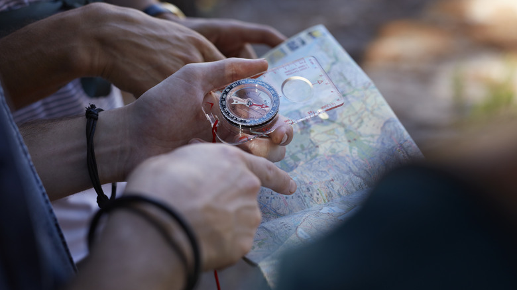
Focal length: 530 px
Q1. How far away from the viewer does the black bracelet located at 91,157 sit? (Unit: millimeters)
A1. 400 mm

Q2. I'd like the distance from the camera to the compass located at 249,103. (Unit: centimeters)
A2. 42.9 cm

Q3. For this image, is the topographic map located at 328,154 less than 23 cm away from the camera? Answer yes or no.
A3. No

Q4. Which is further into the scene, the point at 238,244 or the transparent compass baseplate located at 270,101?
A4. The transparent compass baseplate located at 270,101

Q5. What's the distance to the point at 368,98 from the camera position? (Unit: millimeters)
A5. 469 mm

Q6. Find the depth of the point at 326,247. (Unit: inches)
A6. 11.9 in

